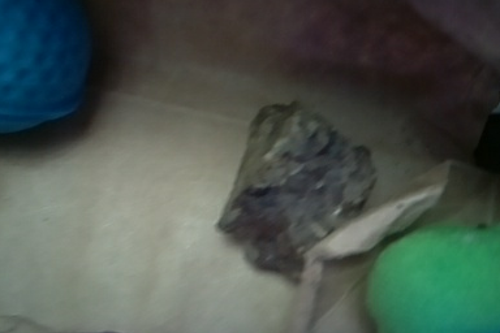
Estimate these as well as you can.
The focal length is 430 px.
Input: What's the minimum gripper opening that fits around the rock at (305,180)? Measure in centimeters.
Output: 2.5cm
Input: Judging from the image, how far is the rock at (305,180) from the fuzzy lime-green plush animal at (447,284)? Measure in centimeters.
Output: 3.4cm
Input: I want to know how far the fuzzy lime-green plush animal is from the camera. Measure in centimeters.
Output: 7.8cm
